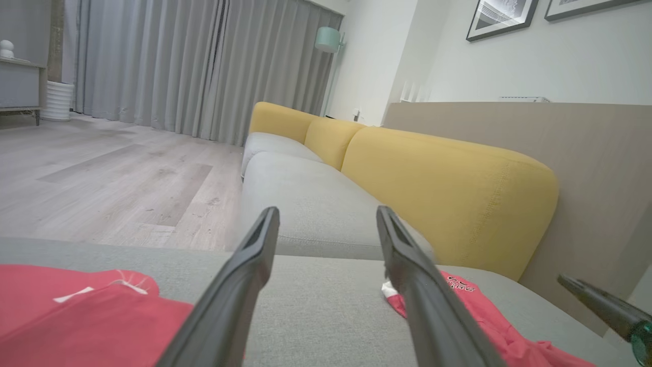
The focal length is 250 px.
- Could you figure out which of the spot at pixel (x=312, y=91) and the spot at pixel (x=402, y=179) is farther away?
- Of the two, the spot at pixel (x=312, y=91) and the spot at pixel (x=402, y=179), the farther is the spot at pixel (x=312, y=91).
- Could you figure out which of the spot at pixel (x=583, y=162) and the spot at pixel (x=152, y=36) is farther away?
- Of the two, the spot at pixel (x=583, y=162) and the spot at pixel (x=152, y=36), the farther is the spot at pixel (x=152, y=36).
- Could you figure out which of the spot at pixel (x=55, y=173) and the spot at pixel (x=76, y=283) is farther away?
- Of the two, the spot at pixel (x=55, y=173) and the spot at pixel (x=76, y=283), the farther is the spot at pixel (x=55, y=173).
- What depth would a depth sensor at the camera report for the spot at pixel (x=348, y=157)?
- From the viewpoint of this photo, the spot at pixel (x=348, y=157) is 1.63 m away.
